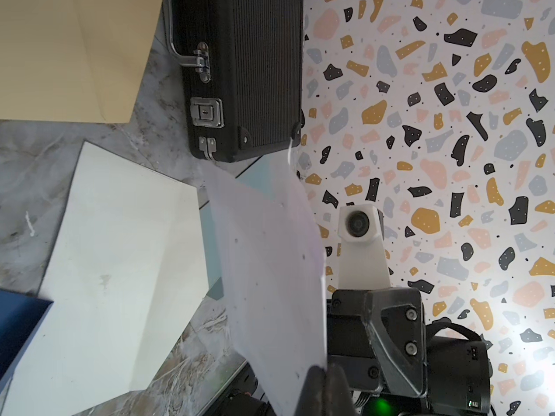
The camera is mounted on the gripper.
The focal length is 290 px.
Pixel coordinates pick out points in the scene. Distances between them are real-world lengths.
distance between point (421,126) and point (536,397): 0.630m
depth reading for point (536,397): 0.567m
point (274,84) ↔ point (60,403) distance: 0.375m
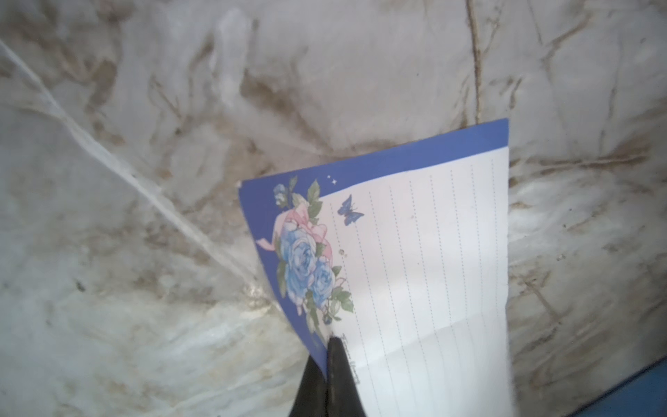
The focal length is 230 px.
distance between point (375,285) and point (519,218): 0.075m
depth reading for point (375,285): 0.112m
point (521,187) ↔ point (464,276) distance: 0.046m
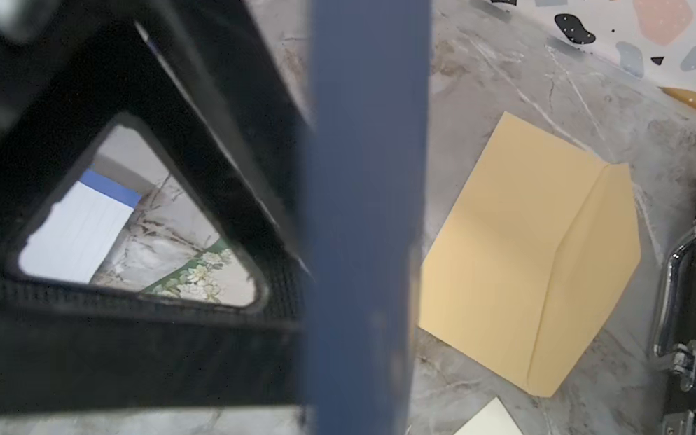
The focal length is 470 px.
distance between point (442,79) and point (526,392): 0.286m
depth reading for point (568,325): 0.342m
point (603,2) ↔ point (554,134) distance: 0.150m
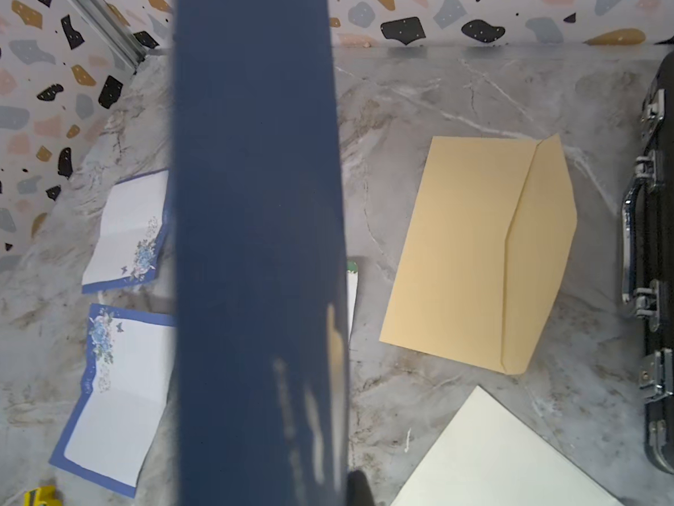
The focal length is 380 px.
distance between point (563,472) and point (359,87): 0.435m
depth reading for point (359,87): 0.497m
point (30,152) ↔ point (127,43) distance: 0.248m
